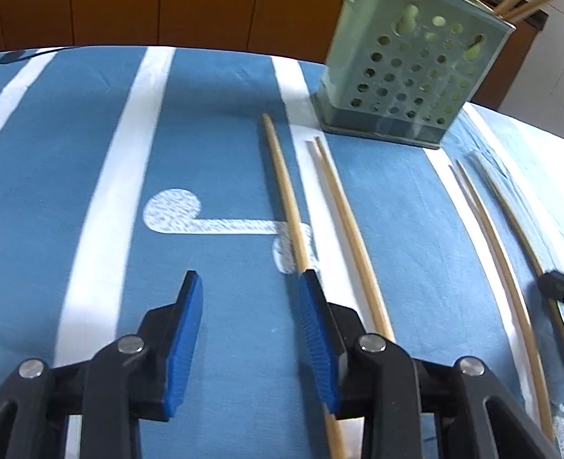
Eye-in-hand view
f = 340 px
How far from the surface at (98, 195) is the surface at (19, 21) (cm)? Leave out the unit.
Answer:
149.5
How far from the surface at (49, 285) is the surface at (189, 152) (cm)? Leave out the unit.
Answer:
12.7
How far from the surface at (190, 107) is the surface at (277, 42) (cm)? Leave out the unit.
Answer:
124.2
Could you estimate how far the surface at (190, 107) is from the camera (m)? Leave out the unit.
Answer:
0.251
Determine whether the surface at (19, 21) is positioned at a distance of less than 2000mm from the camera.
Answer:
Yes
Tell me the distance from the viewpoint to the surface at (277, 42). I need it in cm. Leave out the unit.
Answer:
128.1
